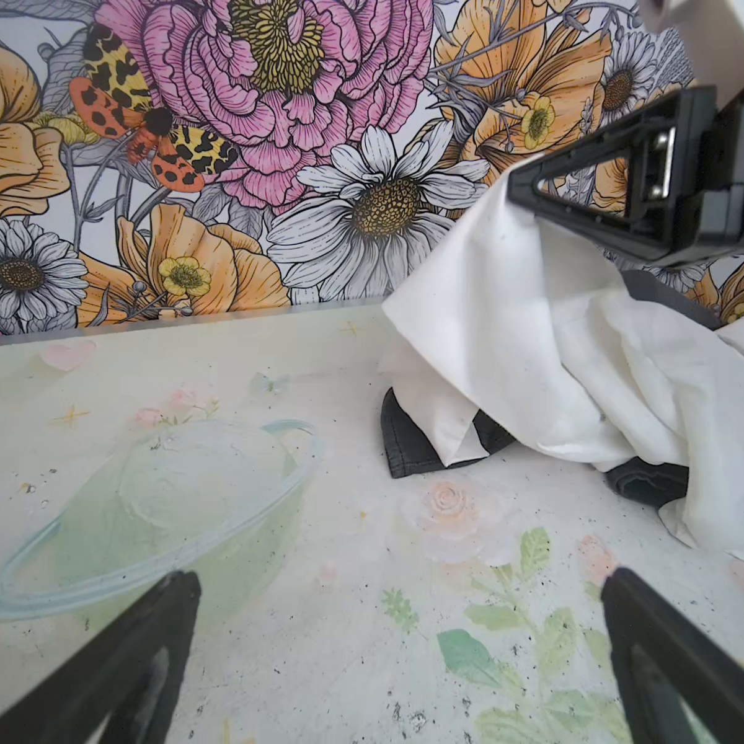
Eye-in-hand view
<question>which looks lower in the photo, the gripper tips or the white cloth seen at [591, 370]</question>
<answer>The gripper tips.</answer>
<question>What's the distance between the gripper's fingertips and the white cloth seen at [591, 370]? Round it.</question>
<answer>10 inches.</answer>
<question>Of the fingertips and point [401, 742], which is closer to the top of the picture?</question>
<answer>The fingertips.</answer>
